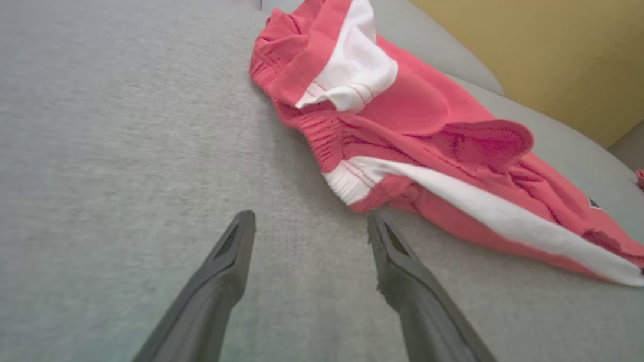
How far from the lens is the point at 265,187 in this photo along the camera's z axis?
0.14m

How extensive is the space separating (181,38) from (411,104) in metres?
0.16

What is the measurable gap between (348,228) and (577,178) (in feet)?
1.00

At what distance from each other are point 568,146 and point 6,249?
50.8cm

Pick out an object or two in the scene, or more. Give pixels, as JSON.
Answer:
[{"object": "red-and-white shorts", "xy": [434, 147]}]

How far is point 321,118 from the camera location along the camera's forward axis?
14.0 centimetres

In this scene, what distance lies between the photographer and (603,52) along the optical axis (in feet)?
1.97

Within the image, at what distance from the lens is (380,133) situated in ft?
0.47

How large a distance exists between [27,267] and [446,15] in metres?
1.28

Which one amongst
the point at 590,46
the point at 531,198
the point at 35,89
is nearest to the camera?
the point at 35,89

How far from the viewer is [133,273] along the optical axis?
0.09 meters

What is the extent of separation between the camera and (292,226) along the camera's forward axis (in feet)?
0.42

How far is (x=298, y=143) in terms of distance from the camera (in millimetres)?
165

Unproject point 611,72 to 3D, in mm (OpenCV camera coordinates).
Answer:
(606, -228, 609)

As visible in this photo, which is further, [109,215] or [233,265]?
[109,215]

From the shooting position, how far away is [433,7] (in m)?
1.15

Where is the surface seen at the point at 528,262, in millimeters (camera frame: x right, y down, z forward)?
(124, 49, 173)

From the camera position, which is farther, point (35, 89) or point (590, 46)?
point (590, 46)
